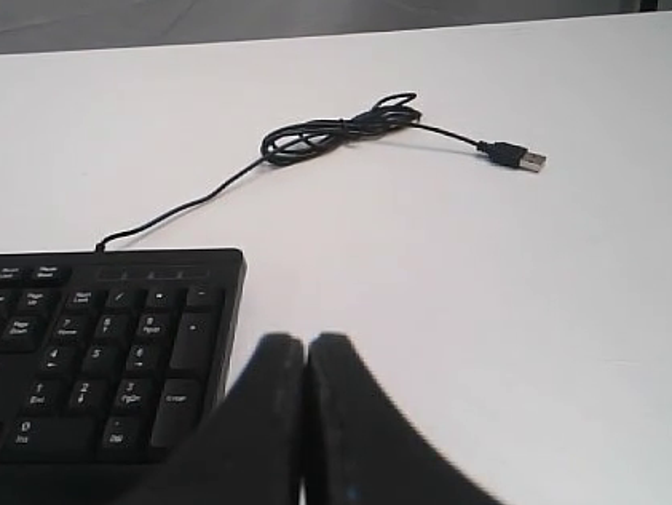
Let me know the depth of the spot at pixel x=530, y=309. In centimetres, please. 38.5
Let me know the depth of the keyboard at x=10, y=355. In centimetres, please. 34.6
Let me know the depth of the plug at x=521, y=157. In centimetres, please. 48.2
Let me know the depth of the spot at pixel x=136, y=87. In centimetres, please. 60.9
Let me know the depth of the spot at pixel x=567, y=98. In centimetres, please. 55.1
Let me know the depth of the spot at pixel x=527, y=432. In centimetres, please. 32.9
